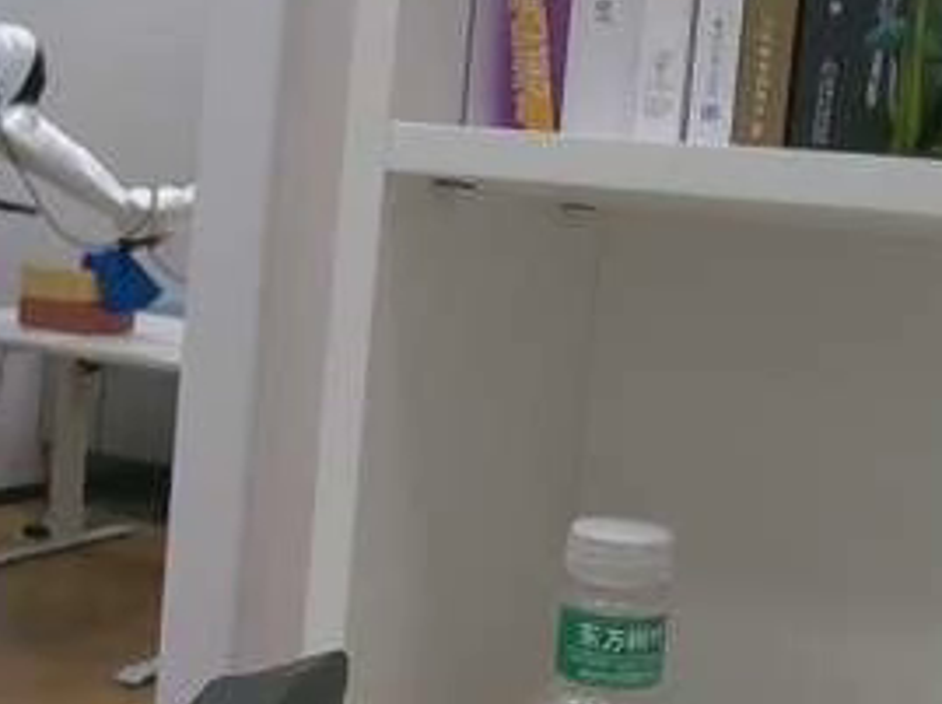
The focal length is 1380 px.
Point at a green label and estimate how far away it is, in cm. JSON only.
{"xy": [607, 649], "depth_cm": 49.5}
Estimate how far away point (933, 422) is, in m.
0.665
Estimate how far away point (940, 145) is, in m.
0.550
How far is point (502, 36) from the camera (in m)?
0.545
